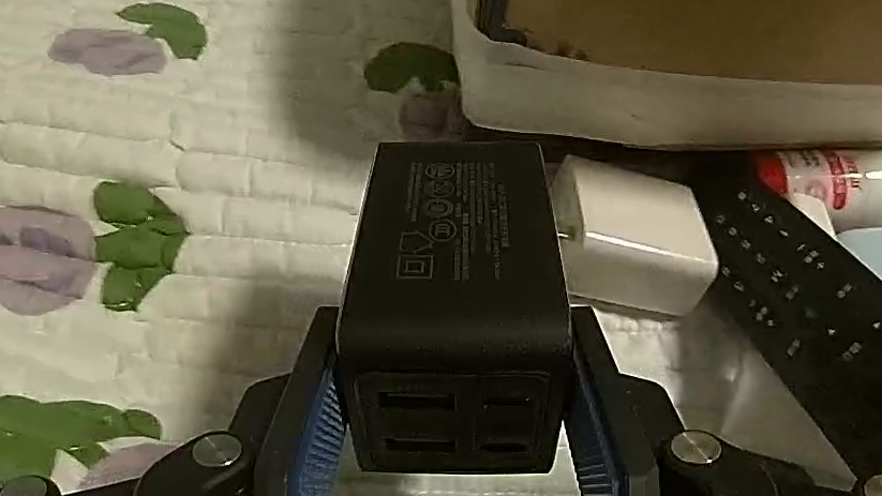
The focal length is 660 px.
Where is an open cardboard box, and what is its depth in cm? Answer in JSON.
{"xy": [692, 4], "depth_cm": 17.5}
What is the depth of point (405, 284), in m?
0.108
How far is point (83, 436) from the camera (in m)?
0.137
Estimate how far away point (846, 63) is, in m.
0.195
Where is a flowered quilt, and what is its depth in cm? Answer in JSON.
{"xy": [49, 176], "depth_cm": 18.6}
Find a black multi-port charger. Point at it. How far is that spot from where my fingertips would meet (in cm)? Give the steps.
Where the fingertips would meet: at (449, 329), depth ≈ 13.1 cm
Black multi-port charger: at (457, 272), depth ≈ 11.0 cm
Ahead = object depth - fingertip depth = 11.0 - 13.1 = -2.1 cm
Right of the fingertips ≈ 0.1 cm
Down from the fingertips ≈ -1.6 cm
Distance = √(ahead² + right² + down²) = √((-2.1)² + 0.1² + (-1.6)²) = 2.6 cm
